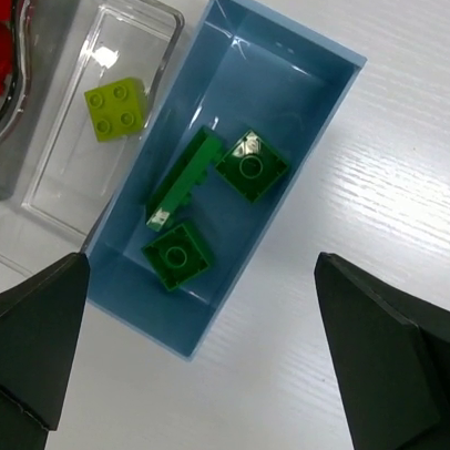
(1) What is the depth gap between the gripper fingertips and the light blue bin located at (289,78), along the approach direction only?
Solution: Approx. 14.2 cm.
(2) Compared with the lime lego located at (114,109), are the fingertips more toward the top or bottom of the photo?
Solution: The fingertips are closer to the bottom edge than the lime lego located at (114,109).
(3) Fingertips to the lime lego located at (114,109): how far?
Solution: About 14.5 cm straight-line.
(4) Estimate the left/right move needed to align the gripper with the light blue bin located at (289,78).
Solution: 5.2 cm right, roughly.
